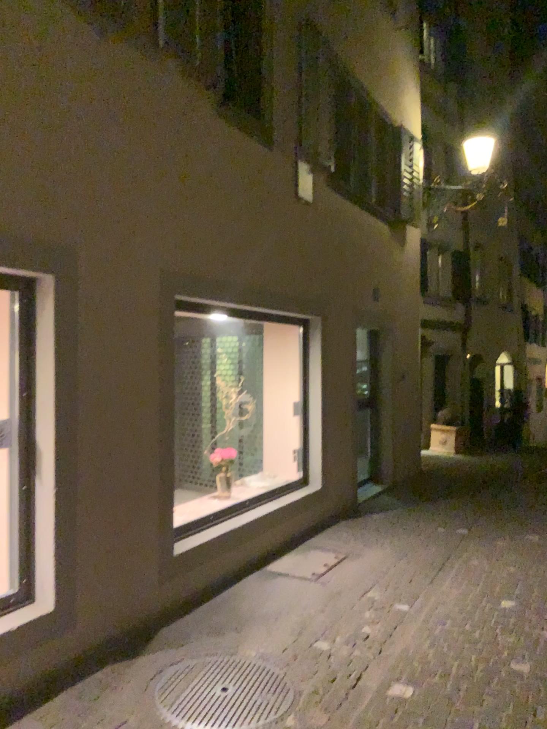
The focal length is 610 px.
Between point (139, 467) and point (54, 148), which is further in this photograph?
point (139, 467)

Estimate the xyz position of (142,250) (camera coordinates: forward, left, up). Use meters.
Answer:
(3.71, 0.79, 0.64)

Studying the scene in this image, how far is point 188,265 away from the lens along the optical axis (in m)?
4.15

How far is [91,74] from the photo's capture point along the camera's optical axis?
3.32m

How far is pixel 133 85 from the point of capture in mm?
3631

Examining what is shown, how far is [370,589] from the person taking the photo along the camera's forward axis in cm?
439

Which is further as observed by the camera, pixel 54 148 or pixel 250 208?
pixel 250 208

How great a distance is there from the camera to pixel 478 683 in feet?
10.1

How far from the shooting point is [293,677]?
124 inches

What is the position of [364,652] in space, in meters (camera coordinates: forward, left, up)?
(3.42, -0.52, -1.66)

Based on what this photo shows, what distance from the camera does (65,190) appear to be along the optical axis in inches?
125

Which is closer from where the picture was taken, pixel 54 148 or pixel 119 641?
pixel 54 148

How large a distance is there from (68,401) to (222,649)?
5.40 ft

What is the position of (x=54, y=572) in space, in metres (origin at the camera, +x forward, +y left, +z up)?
(3.09, 1.10, -1.09)

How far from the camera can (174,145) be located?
13.1 ft

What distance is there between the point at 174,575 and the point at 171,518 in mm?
362

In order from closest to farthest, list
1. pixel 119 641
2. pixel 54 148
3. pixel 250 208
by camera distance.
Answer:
pixel 54 148
pixel 119 641
pixel 250 208

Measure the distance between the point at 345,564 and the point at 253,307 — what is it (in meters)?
2.20

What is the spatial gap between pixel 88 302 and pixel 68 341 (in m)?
0.27

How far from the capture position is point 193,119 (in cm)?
420

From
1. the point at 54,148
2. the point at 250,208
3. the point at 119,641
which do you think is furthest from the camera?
the point at 250,208

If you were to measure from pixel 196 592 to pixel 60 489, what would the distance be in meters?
1.54

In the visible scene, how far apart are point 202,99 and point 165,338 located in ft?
5.84
